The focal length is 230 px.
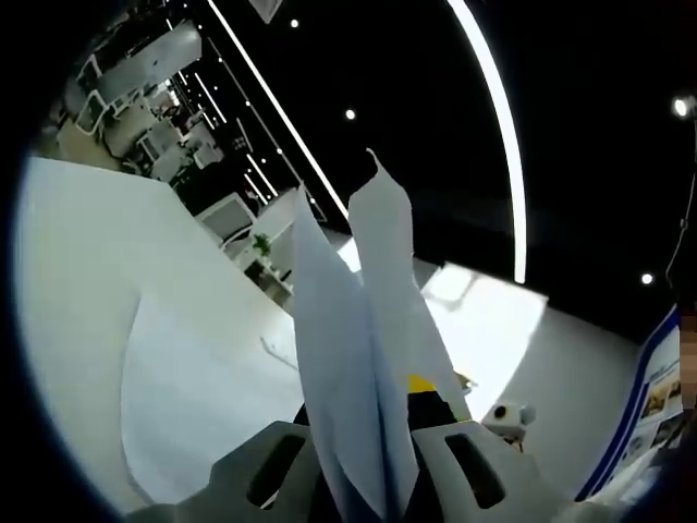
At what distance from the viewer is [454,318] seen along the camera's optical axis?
2804mm

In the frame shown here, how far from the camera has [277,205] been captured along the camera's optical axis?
531.8cm

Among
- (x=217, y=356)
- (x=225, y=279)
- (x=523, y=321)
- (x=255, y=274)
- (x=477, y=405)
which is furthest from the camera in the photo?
(x=255, y=274)

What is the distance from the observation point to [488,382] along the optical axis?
6.570 feet

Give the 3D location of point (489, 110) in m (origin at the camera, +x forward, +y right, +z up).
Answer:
(1.689, 1.213, 1.522)

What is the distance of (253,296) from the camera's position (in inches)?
26.51

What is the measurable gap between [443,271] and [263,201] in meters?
5.16

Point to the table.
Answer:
[87,272]

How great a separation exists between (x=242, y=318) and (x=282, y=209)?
559.1cm

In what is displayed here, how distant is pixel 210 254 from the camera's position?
0.56m

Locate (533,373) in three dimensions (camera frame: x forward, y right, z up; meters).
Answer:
(1.806, 1.795, -1.206)

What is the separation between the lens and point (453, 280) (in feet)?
10.69

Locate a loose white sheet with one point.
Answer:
(185, 403)

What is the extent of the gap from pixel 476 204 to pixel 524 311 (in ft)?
5.00

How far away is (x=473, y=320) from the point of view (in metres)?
2.66

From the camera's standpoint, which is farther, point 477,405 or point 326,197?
point 326,197

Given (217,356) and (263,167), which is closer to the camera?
(217,356)

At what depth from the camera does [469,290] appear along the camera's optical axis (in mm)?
3012

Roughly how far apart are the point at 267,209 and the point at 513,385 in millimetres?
5869
